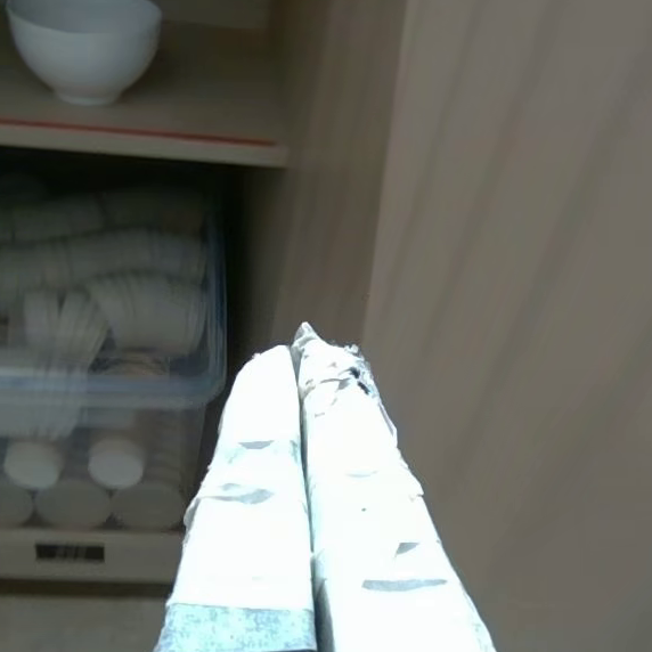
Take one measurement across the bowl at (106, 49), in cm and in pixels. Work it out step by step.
True size ≈ 10.1 cm
Opposite edges: (17, 49), (155, 49)
Size in the image = 155 - 17 = 138 px
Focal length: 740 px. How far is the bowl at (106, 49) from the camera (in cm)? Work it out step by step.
Depth = focal length × true size / size in the image = 740 × 10.1 / 138 = 54.2 cm
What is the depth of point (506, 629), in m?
0.237
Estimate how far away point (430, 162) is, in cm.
28.2
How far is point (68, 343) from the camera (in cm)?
70.4
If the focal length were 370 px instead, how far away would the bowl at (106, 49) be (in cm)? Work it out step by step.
Depth = focal length × true size / size in the image = 370 × 10.1 / 138 = 27.1 cm
